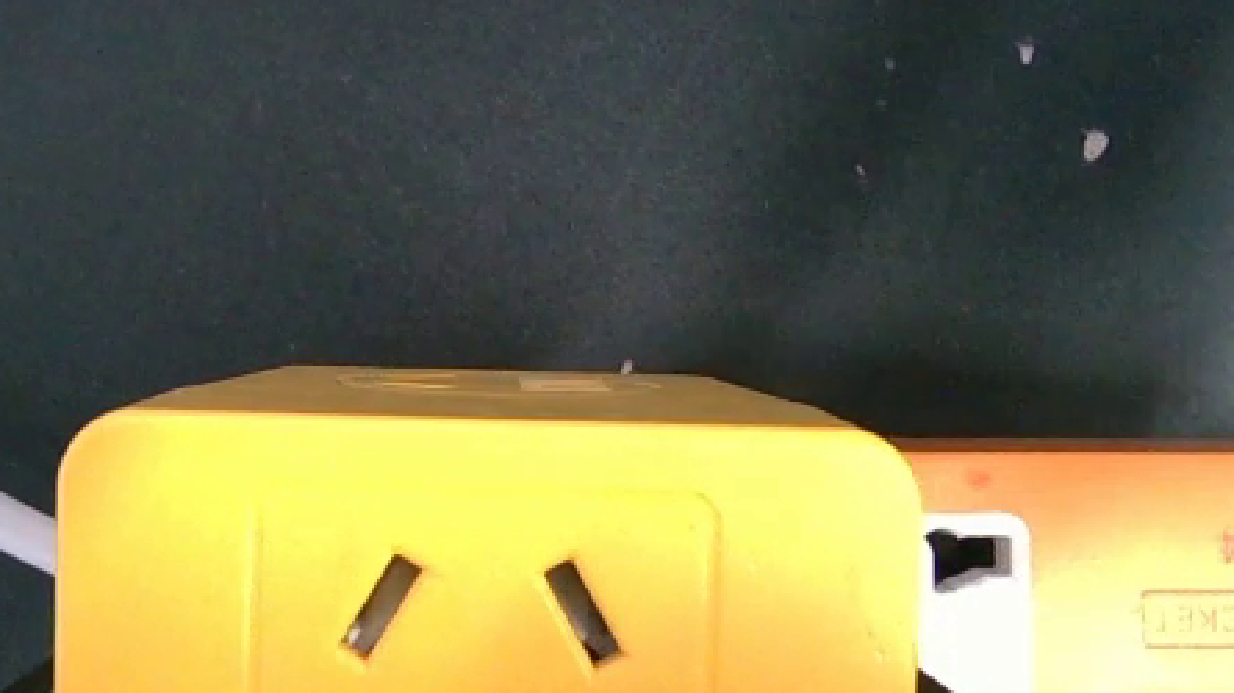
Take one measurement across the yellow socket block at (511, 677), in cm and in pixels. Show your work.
Actual span: about 5.6 cm
Edges: (56, 677), (913, 677)
Span in the image = 913 - 56 = 857 px
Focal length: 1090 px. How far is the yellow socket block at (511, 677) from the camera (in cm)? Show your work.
Distance from the camera = focal length * actual span / span in the image = 1090 * 5.6 / 857 = 7.1 cm
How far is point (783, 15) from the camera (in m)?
0.164
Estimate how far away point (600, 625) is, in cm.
7.2
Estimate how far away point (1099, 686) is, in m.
0.132
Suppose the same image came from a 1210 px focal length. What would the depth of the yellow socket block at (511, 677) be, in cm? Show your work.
Distance from the camera = focal length * actual span / span in the image = 1210 * 5.6 / 857 = 7.9 cm
